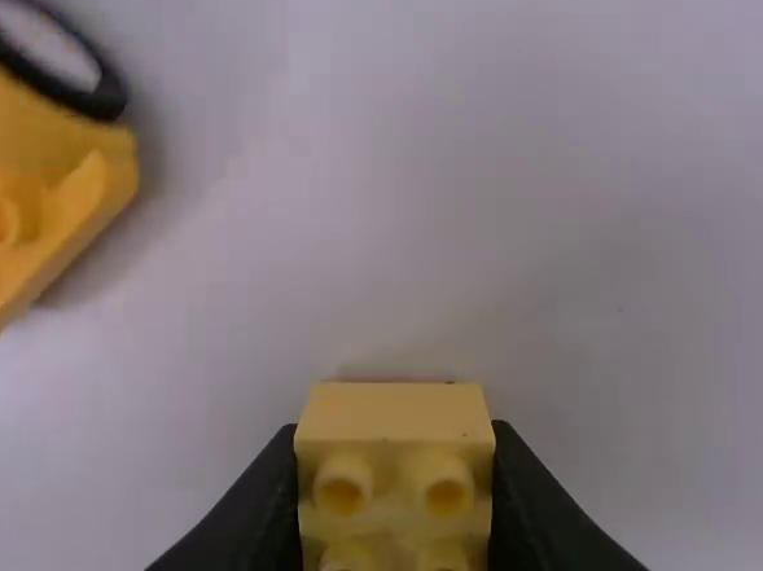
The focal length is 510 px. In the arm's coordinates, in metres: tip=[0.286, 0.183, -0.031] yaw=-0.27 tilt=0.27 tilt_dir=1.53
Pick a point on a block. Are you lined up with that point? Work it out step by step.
Block: pixel (395, 408)
Going straight down, the gripper lands at: (397, 452)
Error right in the picture ≈ 0.000 m
Error up in the picture ≈ 0.014 m
Picture right, in the arm's axes = (cos(yaw), sin(yaw)) = (cos(-0.27), sin(-0.27)) = (0.964, -0.267)
Picture up, in the arm's axes = (-sin(yaw), cos(yaw)) = (0.267, 0.964)
Move = error right × picture right + error up × picture up = 0.000 × (0.964, -0.267) + 0.014 × (0.267, 0.964) = (0.004, 0.013) m
Goal = tip + move = (0.286, 0.183) + (0.004, 0.013) = (0.290, 0.196) m
Length of the move = √(0.004² + 0.013²) = 0.014 m
Lined up (within 0.02 m)? 0.014 < 0.02, so yes
